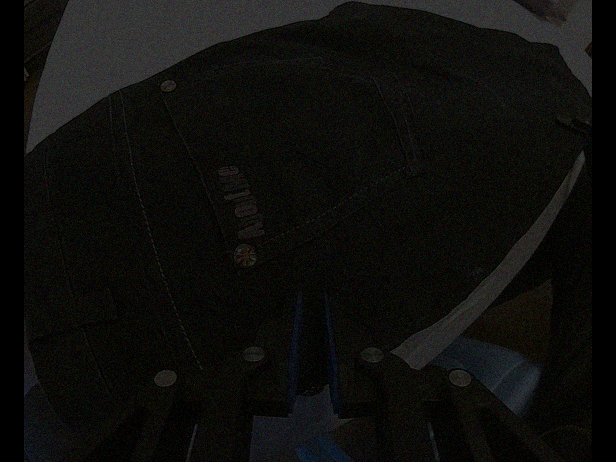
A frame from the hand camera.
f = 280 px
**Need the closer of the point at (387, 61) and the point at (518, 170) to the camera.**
the point at (518, 170)

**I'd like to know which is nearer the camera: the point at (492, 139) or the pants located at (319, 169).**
the pants located at (319, 169)

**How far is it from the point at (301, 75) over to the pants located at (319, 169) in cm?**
6.9 cm

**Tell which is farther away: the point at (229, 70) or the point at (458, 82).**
the point at (458, 82)

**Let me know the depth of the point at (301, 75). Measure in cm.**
15.6 cm

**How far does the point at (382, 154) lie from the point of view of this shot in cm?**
14.7 cm

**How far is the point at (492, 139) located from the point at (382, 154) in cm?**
9.1 cm

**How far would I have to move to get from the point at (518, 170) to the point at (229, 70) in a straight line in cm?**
20.5 cm

